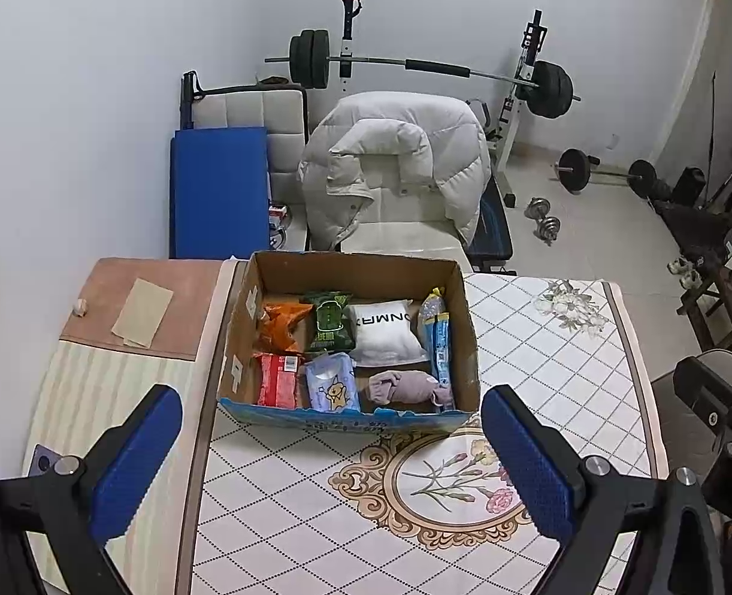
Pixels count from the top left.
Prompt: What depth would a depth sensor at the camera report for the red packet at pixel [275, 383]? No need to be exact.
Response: 51 cm

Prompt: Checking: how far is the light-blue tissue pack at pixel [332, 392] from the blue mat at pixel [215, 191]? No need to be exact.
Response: 76 cm

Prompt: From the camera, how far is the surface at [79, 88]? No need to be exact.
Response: 47 cm

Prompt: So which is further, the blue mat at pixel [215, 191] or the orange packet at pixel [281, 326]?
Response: the blue mat

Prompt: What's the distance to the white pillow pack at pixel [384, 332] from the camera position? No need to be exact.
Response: 55 cm

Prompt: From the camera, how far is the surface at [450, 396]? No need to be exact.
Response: 51 cm

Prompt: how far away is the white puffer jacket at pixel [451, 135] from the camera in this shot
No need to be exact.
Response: 97 cm

